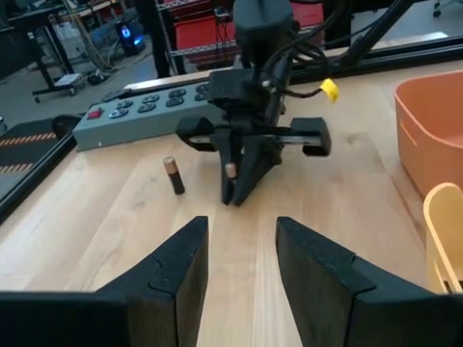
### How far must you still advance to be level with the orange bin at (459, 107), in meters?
Close to 0.253 m.

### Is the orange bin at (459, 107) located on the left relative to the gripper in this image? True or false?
false

